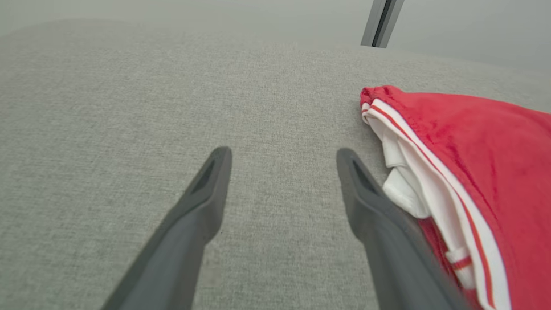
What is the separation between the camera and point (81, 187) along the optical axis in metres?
0.169

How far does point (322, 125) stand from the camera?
0.224 metres

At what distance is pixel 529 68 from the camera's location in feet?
2.222

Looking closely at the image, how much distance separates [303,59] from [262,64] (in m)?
0.053

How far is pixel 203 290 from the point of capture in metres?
0.136

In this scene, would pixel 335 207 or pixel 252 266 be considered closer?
pixel 252 266

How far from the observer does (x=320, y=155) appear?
19.9 centimetres

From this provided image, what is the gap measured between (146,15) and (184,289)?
0.738 m

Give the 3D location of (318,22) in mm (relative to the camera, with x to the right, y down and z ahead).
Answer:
(103, -316, 642)

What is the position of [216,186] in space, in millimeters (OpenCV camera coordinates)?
(-18, 9, 87)

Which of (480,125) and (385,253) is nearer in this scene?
(385,253)

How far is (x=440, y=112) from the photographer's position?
0.661 ft

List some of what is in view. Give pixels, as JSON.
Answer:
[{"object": "garment", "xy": [528, 196]}]

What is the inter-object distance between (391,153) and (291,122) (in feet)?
0.262

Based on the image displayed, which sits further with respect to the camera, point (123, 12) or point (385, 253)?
point (123, 12)

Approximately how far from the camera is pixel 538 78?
0.345m

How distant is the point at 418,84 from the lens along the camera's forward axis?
0.292m

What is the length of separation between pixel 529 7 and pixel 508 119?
2.169ft
